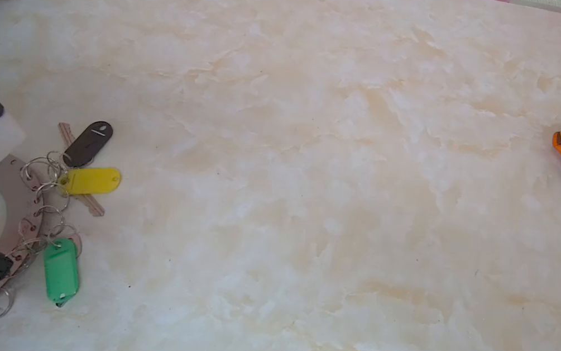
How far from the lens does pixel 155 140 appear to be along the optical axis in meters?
0.370

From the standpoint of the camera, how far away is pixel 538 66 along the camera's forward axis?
0.363 meters

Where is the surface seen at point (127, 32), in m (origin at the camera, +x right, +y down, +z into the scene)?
(-0.152, -0.136, 0.441)

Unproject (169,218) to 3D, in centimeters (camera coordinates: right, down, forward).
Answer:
(-8.7, 3.5, 33.0)

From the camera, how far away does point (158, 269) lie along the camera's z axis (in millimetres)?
310

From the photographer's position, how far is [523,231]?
28.3cm

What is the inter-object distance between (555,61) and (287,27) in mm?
287

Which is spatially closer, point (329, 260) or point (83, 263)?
point (329, 260)

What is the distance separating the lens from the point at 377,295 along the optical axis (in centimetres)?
27.5

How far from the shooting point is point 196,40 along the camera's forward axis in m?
0.426

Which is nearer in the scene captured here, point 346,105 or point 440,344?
point 440,344

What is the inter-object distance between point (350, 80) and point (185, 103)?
0.161m

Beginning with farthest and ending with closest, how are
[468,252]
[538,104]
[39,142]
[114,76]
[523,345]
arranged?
[114,76] > [39,142] > [538,104] > [468,252] > [523,345]

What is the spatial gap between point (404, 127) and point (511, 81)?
0.419 feet

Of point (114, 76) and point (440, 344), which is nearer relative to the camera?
point (440, 344)

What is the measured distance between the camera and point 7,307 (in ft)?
1.018

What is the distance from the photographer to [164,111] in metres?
0.385

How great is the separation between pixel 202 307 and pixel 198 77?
21.4 cm

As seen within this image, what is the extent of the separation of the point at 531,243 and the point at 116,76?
41.1cm

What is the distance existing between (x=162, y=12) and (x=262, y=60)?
0.417 feet

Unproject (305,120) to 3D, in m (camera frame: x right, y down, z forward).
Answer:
(0.027, -0.048, 0.363)

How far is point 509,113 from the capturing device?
0.341 m

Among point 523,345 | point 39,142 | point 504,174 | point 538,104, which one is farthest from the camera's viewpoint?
point 39,142
